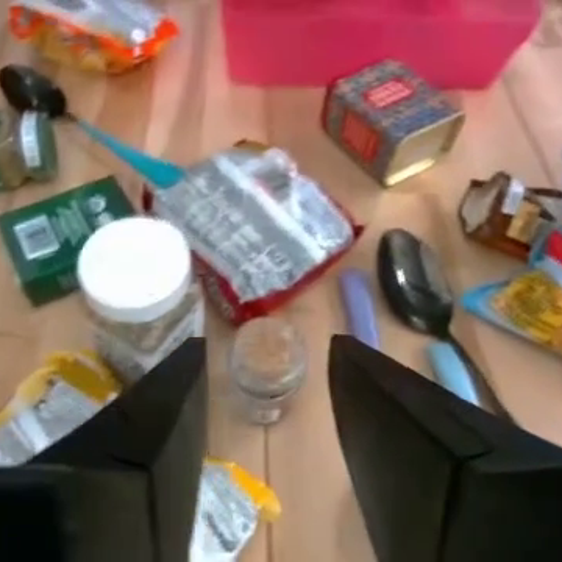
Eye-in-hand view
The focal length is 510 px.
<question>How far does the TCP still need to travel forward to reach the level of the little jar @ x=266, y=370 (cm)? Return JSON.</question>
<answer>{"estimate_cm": 10.9}</answer>
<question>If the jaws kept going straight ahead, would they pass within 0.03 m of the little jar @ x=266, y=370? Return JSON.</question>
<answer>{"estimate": false}</answer>
